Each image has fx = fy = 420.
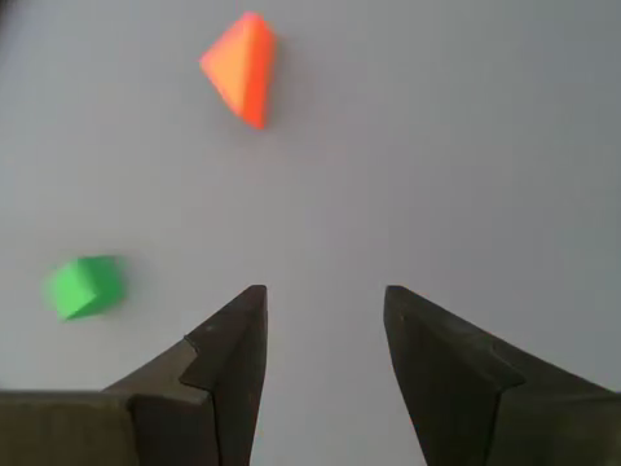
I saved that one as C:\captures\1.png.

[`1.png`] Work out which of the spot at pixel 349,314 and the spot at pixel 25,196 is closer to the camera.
The spot at pixel 349,314

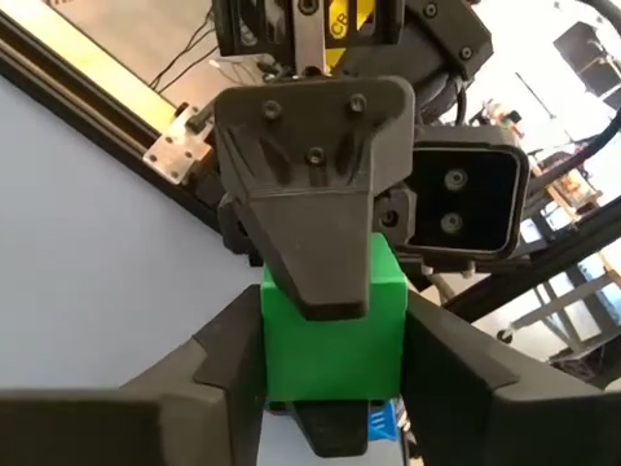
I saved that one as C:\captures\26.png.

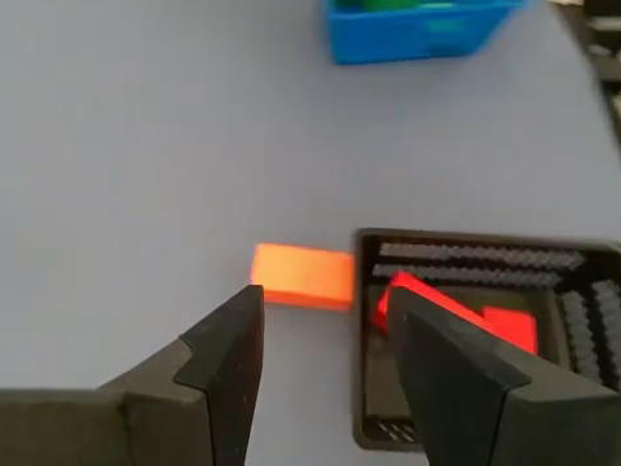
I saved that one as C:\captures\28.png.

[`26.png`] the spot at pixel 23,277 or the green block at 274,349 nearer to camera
The green block at 274,349

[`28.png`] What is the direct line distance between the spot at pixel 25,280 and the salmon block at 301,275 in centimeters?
18.7 cm

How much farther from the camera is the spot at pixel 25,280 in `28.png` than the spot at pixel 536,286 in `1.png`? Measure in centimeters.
4.9 cm

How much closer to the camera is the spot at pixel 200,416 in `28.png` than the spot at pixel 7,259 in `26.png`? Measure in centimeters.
25.4 cm

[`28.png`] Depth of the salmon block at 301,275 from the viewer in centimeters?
25.0 cm

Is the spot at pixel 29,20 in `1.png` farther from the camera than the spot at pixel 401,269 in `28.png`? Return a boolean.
True

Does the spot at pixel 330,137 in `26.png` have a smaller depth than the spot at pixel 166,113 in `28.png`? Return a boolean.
True

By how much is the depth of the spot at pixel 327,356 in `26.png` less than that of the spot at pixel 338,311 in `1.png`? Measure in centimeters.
15.6 cm

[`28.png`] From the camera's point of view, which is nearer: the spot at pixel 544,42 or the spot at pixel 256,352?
The spot at pixel 256,352

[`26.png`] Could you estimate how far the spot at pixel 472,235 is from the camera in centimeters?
17.4 cm

